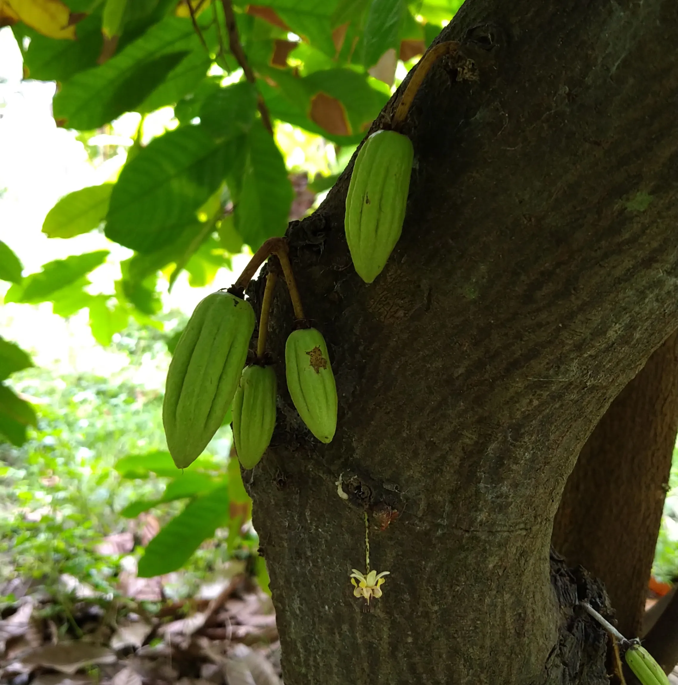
What's larger, the pod stem at (265, 314) or the green cacao pod at (205, 374)? Use a full sentence.
Answer:
Of the pod stem at (265, 314) and the green cacao pod at (205, 374), the one you would call bigger is the green cacao pod.
Can you tell how far the cluster of cacao pod at (240, 385) is from the camera, in cm? Use a full sentence.
Answer:
Relative to the camera, the cluster of cacao pod at (240, 385) sits at a depth of 39.8 centimetres.
Width of the green cacao pod at (205, 374) please. In cm, please. Use a full sentence.
Answer:
To grasp the green cacao pod at (205, 374), the gripper must open about 2.9 centimetres.
Before I do anything, I need to know how wide the cluster of cacao pod at (240, 385) is. In cm, please. Use a full sentence.
Answer:
To fit around the cluster of cacao pod at (240, 385), the fingers should spread 7.4 centimetres.
Roughly how far is the pod stem at (265, 314) from the green cacao pod at (205, 374) in the actual scene, in cm? Use a full sentence.
Answer:
In the real scene, the pod stem at (265, 314) and the green cacao pod at (205, 374) are separated by 4.3 centimetres, point to point.
